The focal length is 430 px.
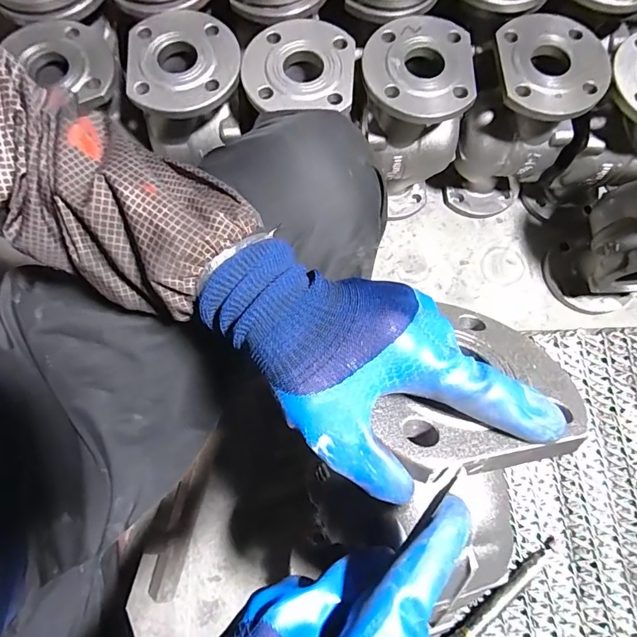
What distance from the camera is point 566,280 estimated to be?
2.473 feet

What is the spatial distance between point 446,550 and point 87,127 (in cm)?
28.6

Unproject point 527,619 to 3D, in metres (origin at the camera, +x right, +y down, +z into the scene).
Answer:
(0.229, 0.329, 0.461)

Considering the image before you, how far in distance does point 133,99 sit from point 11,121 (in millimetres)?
377

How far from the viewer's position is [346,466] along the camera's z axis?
0.21 meters

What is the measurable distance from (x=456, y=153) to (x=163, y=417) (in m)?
0.58

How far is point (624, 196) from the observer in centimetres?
61.0

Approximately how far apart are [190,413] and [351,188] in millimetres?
223

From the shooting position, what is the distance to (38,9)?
21.97 inches

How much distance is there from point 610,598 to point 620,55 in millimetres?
668

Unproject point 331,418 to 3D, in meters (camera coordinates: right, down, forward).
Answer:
(0.006, 0.047, 0.200)

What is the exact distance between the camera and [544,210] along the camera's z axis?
788mm

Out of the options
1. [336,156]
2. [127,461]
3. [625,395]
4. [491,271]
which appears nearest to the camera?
[336,156]

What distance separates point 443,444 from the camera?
0.21m

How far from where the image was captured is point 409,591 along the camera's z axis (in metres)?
0.18

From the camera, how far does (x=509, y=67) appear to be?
1.854 ft

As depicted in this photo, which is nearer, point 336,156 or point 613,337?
point 336,156

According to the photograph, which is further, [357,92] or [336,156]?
[357,92]

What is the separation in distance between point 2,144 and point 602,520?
64.5 cm

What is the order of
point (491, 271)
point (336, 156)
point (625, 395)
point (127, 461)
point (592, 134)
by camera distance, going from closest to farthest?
point (336, 156) < point (127, 461) < point (625, 395) < point (592, 134) < point (491, 271)

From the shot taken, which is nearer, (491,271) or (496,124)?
(496,124)

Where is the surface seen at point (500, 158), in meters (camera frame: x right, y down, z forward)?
(0.280, -0.245, 0.656)

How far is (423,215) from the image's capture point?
2.606 feet
